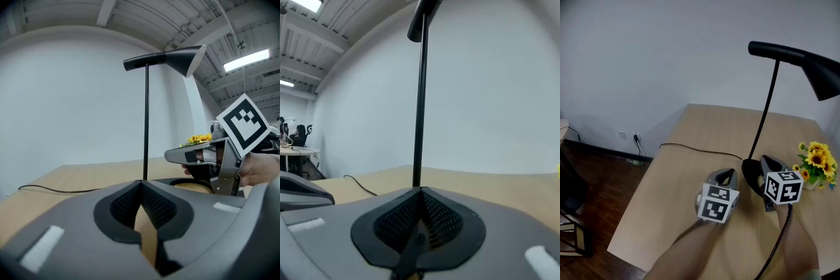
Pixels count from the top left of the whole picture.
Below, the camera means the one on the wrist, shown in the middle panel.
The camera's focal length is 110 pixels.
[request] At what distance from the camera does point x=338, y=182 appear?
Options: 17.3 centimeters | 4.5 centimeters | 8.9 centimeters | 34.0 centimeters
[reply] 34.0 centimeters
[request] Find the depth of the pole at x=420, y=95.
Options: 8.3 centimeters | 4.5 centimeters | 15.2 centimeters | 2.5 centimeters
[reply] 15.2 centimeters
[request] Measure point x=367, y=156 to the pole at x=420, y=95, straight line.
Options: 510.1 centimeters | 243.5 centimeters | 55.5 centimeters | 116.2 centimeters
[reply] 116.2 centimeters
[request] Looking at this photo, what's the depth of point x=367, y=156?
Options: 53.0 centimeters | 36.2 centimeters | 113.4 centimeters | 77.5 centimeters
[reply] 113.4 centimeters
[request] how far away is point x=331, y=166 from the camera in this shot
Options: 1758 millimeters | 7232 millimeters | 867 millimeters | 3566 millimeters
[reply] 1758 millimeters
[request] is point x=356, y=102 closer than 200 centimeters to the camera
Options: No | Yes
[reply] Yes
